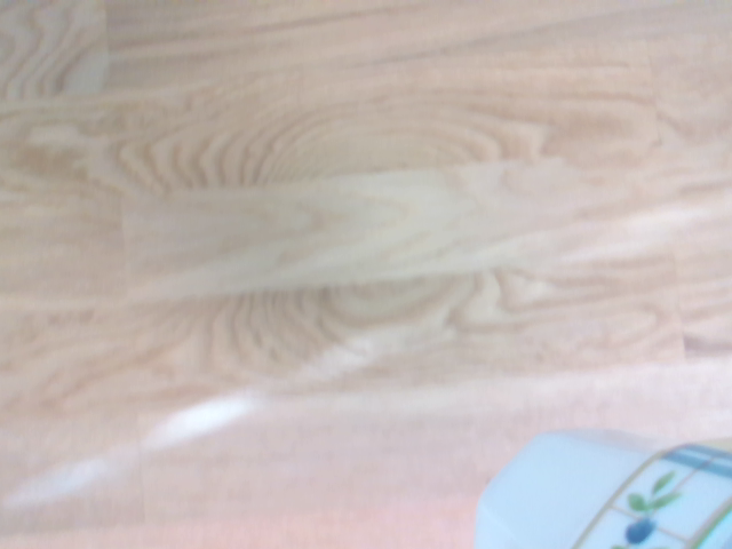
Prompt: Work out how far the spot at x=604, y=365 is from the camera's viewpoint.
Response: 31.8 cm

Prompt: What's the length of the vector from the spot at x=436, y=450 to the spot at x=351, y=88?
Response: 17.2 cm

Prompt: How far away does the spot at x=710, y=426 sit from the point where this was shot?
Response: 31.7 cm

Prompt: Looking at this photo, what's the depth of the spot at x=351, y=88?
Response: 32.6 cm

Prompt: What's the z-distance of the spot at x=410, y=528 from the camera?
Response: 31.6 cm

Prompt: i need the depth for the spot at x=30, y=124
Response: 32.7 cm

